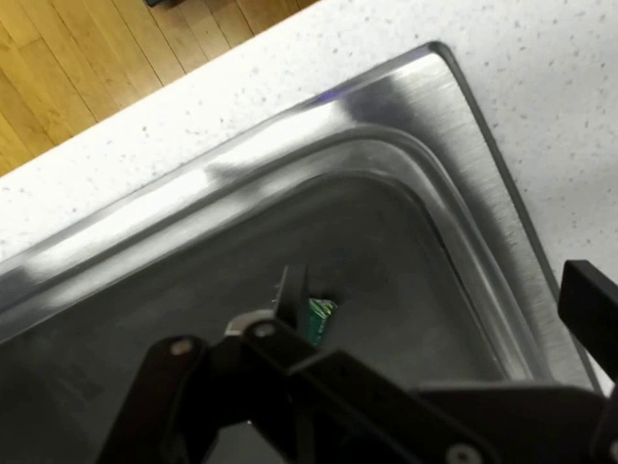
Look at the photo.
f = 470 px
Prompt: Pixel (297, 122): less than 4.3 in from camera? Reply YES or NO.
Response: NO

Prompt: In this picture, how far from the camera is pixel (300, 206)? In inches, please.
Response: 15.5 in

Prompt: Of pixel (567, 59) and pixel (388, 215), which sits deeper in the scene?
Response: pixel (388, 215)

